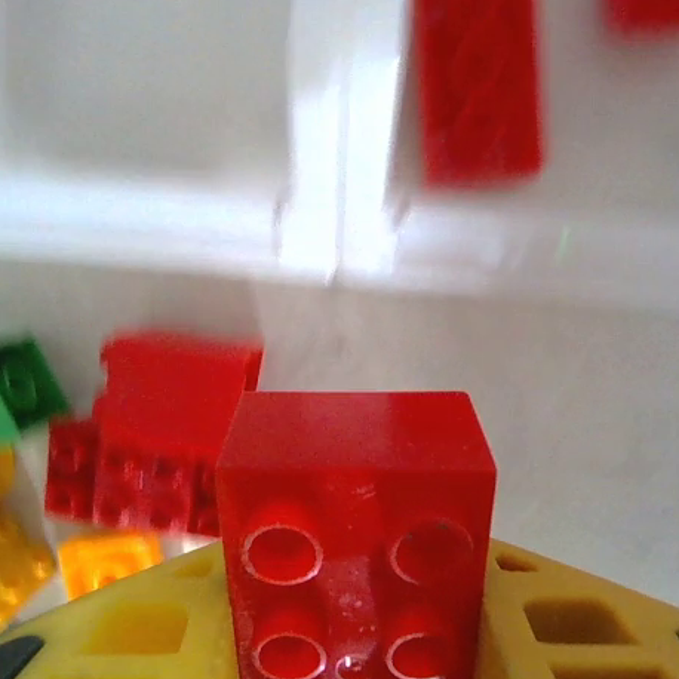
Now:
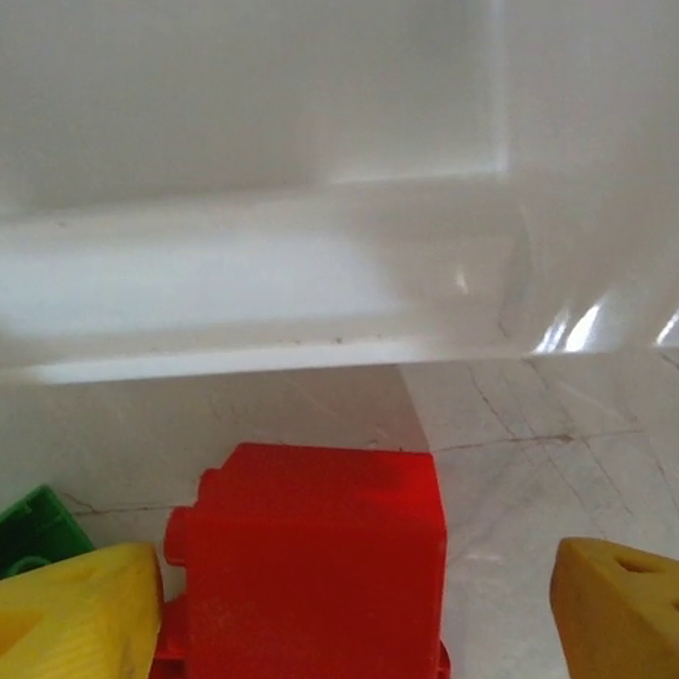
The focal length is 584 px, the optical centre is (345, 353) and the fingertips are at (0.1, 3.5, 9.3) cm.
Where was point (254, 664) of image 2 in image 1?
[136, 423]
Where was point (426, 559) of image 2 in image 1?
[233, 374]
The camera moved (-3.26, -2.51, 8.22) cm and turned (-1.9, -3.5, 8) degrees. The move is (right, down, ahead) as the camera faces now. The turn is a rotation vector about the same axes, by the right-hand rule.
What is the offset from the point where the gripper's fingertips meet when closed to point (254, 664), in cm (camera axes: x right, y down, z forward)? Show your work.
Same point in image 1: (136, 423)
Lens distortion: small
Without the rotation = (136, 423) rotated by (1.9, 3.5, -8) degrees = (186, 428)
Parallax in y = 428 − 664 = -236 px
Pixels from centre = 428 − 353 = 75 px
Depth = (focal length × move down − pixels from centre × move ahead) / parallax = (584 × (-2.51) − 75 × 8.22) / (-236) = (-1465.84 − 616.5) / (-236) = -2082.34 / (-236) = 8.8 cm
Right of the camera = (x − centre x) × depth / focal length = (254 − 345) × 8.8 / 584 = -1.4 cm
Down from the camera = (y − centre y) × depth / focal length = (664 − 353) × 8.8 / 584 = 4.7 cm
From the fingertips = (right, down, depth) − fingertips = (-1.4, 4.7, 8.8) − (0.1, 3.5, 9.3) = (-1.5, 1.2, -0.5) cm
Is that point where the fingertips would close? yes
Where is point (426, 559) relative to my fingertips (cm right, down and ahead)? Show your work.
Same point in image 1: (233, 374)
Lens distortion: small
Without the rotation = (233, 374) rotated by (1.9, 3.5, -8) degrees = (272, 367)
Parallax in y = 367 − 559 = -192 px
Pixels from centre = 367 − 353 = 14 px
Depth = (focal length × move down − pixels from centre × move ahead) / parallax = (584 × (-2.51) − 14 × 8.22) / (-192) = (-1465.84 − 115.08) / (-192) = -1580.92 / (-192) = 8.2 cm
Right of the camera = (x − centre x) × depth / focal length = (426 − 345) × 8.2 / 584 = 1.1 cm
Down from the camera = (y − centre y) × depth / focal length = (559 − 353) × 8.2 / 584 = 2.9 cm
From the fingertips = (right, down, depth) − fingertips = (1.1, 2.9, 8.2) − (0.1, 3.5, 9.3) = (1.0, -0.6, -1.1) cm
Is that point where the fingertips would close? yes
